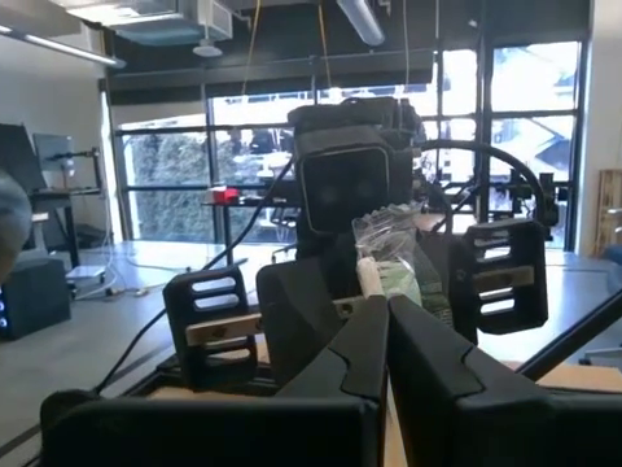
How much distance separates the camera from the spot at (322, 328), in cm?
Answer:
16.7 centimeters
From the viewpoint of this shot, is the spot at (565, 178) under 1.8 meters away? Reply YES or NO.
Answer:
NO
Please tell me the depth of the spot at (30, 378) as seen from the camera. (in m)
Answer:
2.563 meters
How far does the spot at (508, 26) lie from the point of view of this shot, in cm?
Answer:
358.4 centimeters
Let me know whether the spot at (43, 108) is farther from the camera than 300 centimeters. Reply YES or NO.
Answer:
YES
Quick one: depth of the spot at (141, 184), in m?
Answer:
5.270 meters
